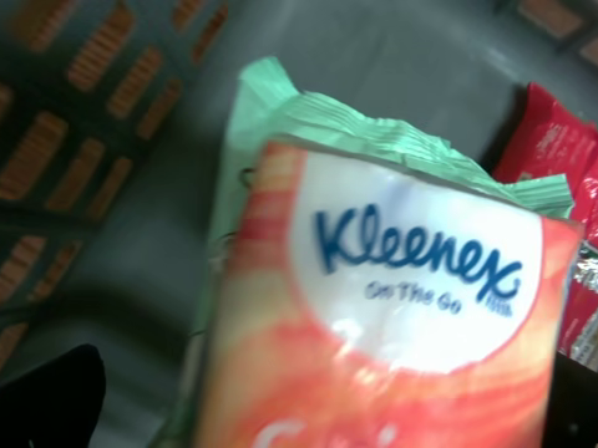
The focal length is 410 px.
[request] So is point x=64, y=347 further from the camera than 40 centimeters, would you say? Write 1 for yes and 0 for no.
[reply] 0
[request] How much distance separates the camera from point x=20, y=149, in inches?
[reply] 4.2 inches.
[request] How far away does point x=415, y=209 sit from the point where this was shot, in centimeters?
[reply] 5.4 centimeters.
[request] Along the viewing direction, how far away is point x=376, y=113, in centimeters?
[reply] 18.5 centimeters.
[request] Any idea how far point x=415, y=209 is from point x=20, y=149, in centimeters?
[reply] 10.3 centimeters.
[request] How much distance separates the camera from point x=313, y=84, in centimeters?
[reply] 18.2 centimeters.
